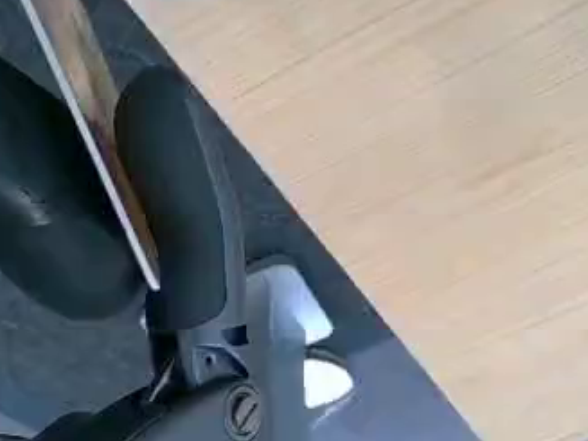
* **depth at the point at (126, 62):** 112.8 cm
* **Distance (the point at (231, 67), the point at (374, 175)):** 8.3 cm
* **closest between the point at (299, 429) and the point at (412, 260):** the point at (412, 260)
* **foreground pick, the point at (288, 400) vs the point at (267, 130):** the point at (267, 130)
